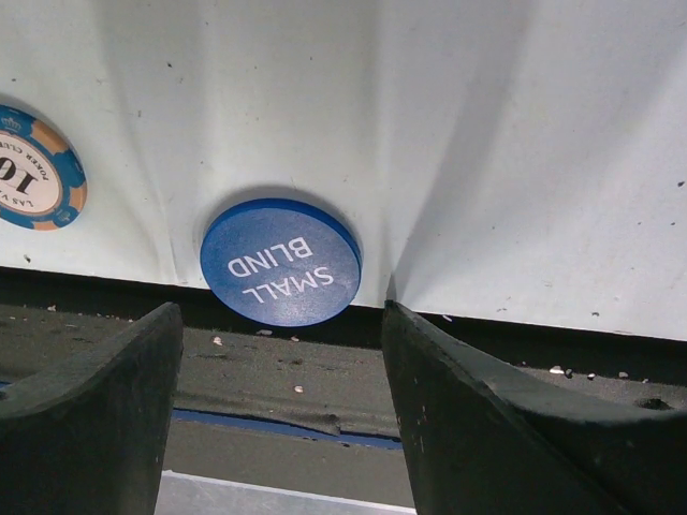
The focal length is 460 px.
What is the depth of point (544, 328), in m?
0.148
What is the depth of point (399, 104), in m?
0.104
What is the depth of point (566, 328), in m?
0.146
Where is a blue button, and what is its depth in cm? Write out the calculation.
Location: (281, 262)
Opposite edges: (201, 255), (360, 269)
Size in the image = sqrt((360 - 201)^2 + (269 - 255)^2) = 160 px
Actual size ≈ 4.7 cm
Distance from the camera = focal length * actual size / size in the image = 460 * 4.7 / 160 = 13.5 cm
